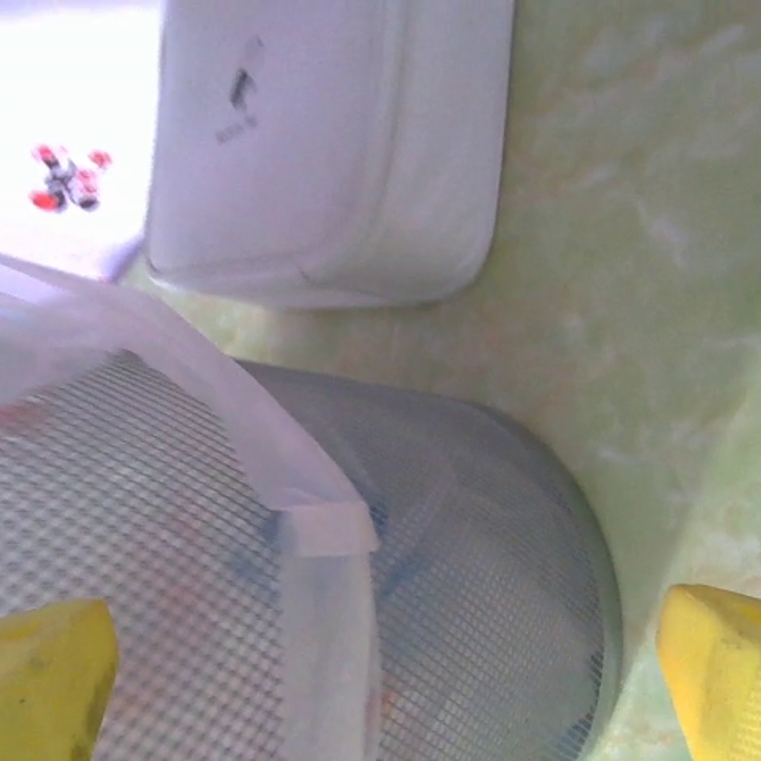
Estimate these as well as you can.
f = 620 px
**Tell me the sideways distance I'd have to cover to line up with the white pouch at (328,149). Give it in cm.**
Maybe 2.4 cm left.

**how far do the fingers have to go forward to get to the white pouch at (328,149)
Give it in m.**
About 0.246 m.

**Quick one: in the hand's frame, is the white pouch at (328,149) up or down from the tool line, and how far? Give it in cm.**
The gripper should go 4.9 cm up.

